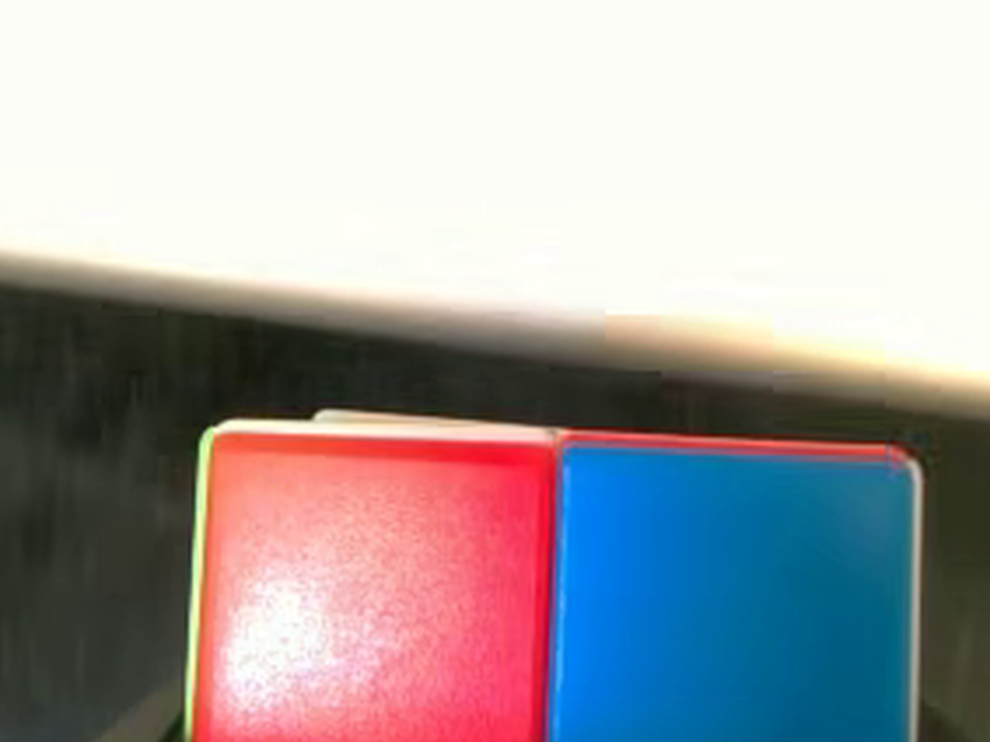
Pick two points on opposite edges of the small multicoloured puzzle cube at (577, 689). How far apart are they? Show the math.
Actual span ~ 4.9 cm
Edges: (190, 689), (914, 689)
Span in pixels = 914 - 190 = 724 px
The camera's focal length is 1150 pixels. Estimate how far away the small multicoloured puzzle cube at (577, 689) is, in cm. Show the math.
Distance = focal length * actual span / span in pixels = 1150 * 4.9 / 724 = 7.8 cm
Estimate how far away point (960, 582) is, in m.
0.281
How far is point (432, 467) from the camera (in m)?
0.079
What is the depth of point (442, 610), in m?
0.078
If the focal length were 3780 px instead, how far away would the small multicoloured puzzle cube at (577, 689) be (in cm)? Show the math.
Distance = focal length * actual span / span in pixels = 3780 * 4.9 / 724 = 25.6 cm
